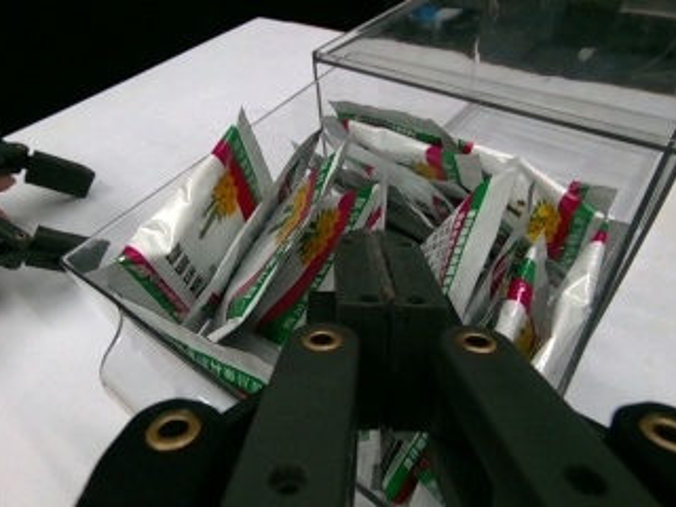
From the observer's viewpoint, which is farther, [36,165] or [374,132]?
[36,165]

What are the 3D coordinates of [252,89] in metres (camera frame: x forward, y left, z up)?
(0.439, 0.082, 0.157)

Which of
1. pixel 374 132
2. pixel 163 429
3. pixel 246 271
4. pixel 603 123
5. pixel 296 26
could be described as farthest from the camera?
pixel 296 26

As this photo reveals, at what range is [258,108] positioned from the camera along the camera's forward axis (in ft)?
1.350

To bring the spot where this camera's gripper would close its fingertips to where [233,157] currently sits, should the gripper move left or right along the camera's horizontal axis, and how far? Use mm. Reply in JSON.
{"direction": "left", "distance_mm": 47}

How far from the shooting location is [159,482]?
0.049 meters

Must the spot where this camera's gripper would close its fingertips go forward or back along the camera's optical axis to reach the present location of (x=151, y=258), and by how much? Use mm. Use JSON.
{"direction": "forward", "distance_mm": 36}

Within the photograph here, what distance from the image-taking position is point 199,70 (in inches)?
18.85

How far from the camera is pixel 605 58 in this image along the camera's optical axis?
0.996ft

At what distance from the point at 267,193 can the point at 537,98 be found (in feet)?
0.834

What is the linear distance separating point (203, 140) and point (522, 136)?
10.87 inches

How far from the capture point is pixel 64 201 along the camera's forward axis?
0.334 metres

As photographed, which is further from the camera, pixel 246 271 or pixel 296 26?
pixel 296 26

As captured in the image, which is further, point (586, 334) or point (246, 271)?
point (246, 271)

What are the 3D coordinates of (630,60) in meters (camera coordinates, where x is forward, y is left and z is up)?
(0.295, -0.189, 0.125)

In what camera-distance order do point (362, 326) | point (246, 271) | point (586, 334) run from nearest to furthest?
point (362, 326), point (586, 334), point (246, 271)

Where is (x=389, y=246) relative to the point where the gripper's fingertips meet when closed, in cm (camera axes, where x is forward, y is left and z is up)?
(0.7, -0.5, 0.8)

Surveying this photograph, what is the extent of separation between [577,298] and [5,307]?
29.6 cm

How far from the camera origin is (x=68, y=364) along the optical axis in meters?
0.234

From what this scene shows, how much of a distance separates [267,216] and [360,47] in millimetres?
106

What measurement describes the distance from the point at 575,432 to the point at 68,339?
0.851 feet

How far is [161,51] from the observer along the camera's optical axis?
1.159 meters

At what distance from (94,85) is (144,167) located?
2.813ft

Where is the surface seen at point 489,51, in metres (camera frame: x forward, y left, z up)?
(0.349, -0.115, 0.154)

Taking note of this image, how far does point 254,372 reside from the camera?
12.4 cm

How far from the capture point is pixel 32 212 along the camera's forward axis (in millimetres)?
327

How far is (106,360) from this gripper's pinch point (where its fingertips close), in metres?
0.074
